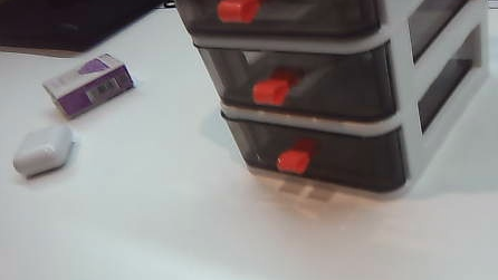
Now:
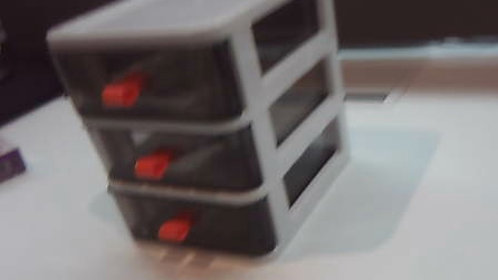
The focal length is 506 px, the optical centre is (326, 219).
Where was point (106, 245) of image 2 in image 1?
[220, 173]
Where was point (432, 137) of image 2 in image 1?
out of view
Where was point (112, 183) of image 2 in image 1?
[225, 107]
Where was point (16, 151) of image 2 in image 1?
[123, 66]
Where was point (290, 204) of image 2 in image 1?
[423, 131]
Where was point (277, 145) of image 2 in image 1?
[414, 63]
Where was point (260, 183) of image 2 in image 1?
[395, 110]
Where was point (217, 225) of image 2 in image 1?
[340, 158]
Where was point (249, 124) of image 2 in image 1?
[387, 41]
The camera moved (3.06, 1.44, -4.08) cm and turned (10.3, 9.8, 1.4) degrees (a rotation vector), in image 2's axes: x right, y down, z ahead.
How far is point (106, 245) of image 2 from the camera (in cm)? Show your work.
In image 1: (220, 173)
Lens distortion: small
Corrected for the turn = (220, 173) rotated by (-10.3, -9.8, -1.4) degrees = (125, 268)
Disparity in y = 268 - 245 = 23 px
Pixels from centre = 268 - 219 = 49 px
Depth = (focal length · move down - pixels from centre · move ahead) / disparity = (506 · 1.44 - 49 · (-4.08)) / 23 = (728.64 - (-199.92)) / 23 = 928.56 / 23 = 40.4 cm
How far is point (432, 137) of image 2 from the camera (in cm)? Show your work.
In image 1: out of view, so can't triangulate
Estimated depth ≈ 47.7 cm
